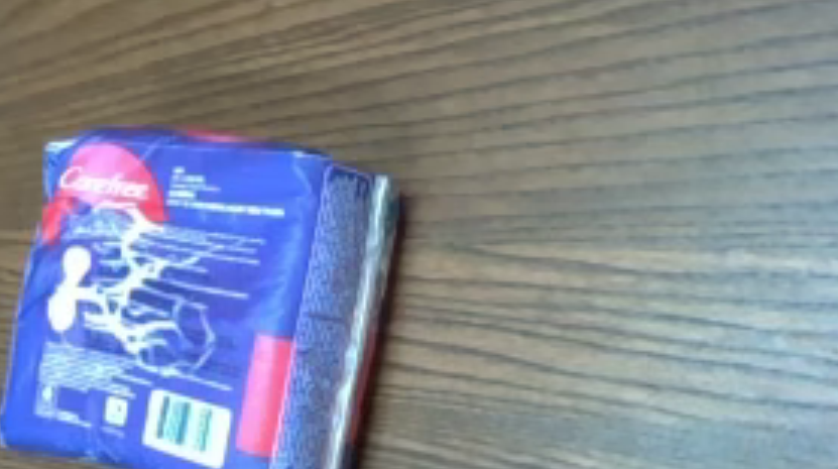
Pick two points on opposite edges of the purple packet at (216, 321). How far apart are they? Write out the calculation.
True span ≈ 13.2 cm
Endpoints: (24, 286), (369, 350)
Apparent span = √((369 - 24)² + (350 - 286)²) = 351 px
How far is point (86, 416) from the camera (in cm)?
34.3
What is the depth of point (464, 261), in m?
0.35
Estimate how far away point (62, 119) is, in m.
0.47
